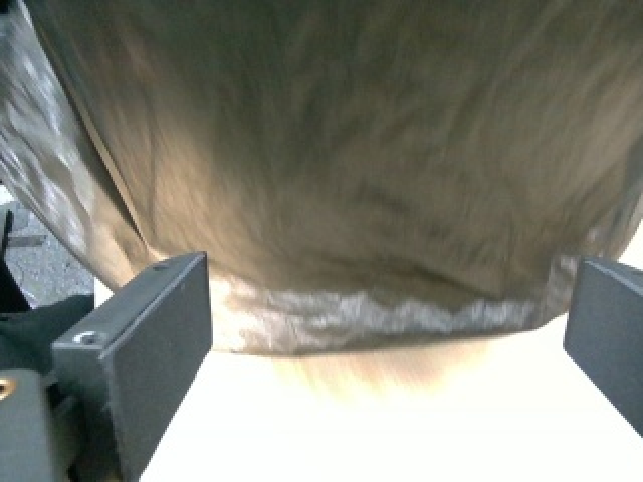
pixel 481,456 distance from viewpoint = 7.4 inches
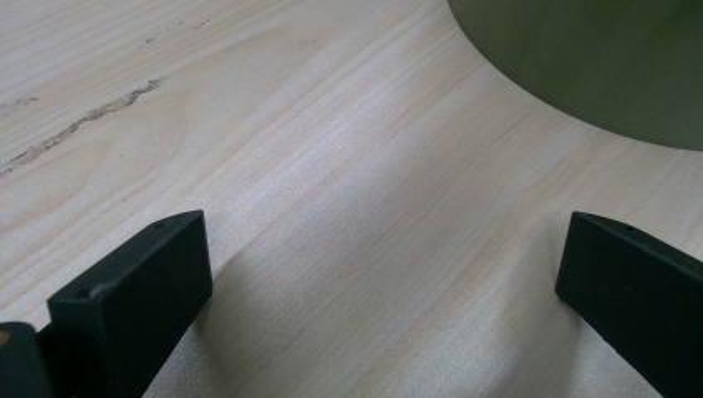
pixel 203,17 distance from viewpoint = 5.8 inches
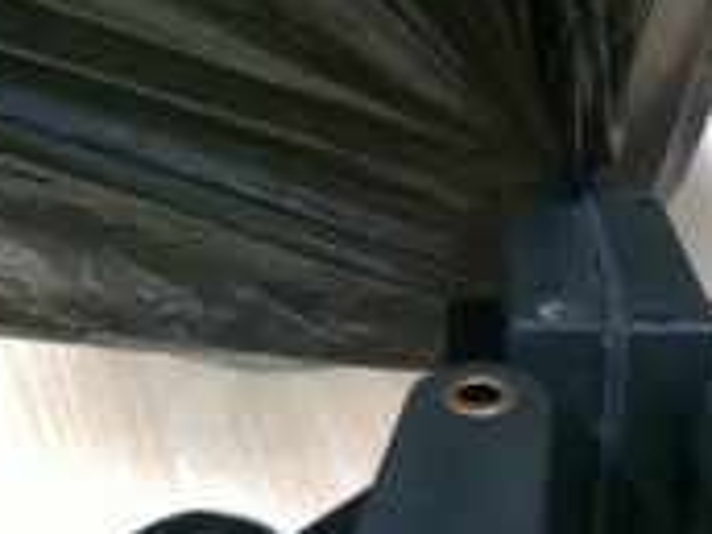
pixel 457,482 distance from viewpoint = 2.5 inches
